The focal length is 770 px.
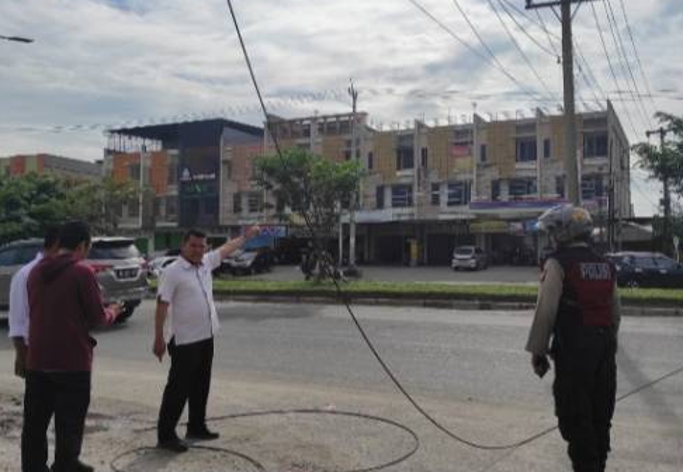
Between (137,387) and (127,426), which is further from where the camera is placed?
(137,387)

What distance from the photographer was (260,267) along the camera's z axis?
142 ft

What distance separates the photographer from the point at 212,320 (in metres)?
5.72

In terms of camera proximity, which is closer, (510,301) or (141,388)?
(141,388)

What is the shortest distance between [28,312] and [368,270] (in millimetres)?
42396

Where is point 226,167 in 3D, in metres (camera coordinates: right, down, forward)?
(-8.92, -5.31, 59.35)

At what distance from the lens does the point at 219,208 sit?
58.7 meters

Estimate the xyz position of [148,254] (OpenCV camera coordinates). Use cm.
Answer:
(-1212, 119, 4786)

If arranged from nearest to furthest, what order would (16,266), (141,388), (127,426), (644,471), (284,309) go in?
(644,471)
(127,426)
(141,388)
(16,266)
(284,309)

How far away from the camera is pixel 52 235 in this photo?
14.9ft

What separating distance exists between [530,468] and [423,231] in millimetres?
48477

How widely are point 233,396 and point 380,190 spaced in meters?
46.5

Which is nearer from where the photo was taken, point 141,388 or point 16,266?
point 141,388

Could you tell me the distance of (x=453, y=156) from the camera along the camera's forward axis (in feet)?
169

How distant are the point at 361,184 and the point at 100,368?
43.6m

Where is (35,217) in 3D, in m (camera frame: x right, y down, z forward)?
(-14.43, -0.89, 35.79)

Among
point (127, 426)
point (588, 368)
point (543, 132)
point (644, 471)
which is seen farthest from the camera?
point (543, 132)

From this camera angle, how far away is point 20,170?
68.9 meters

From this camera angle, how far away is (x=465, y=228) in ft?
169

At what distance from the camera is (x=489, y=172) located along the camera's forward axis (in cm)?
5022

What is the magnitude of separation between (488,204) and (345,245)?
1172 cm

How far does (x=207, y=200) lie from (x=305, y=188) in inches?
1315

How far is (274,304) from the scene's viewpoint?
61.6ft
